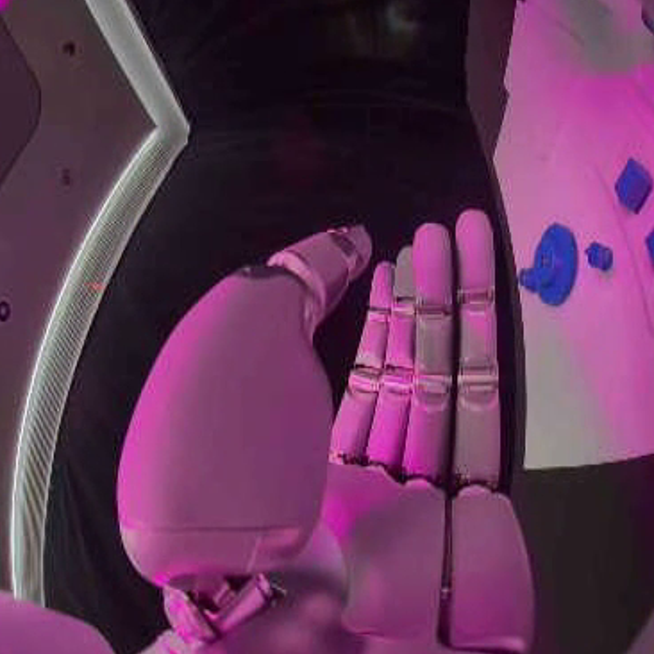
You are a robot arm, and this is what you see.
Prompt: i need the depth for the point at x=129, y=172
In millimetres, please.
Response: 1159

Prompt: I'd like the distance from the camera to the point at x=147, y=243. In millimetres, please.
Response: 1120

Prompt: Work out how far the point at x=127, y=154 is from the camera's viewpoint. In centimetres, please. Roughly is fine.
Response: 113

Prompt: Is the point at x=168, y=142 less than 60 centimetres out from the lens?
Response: no

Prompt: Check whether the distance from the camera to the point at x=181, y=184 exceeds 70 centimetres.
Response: yes

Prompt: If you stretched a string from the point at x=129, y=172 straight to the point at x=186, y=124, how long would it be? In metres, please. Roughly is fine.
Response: 0.55

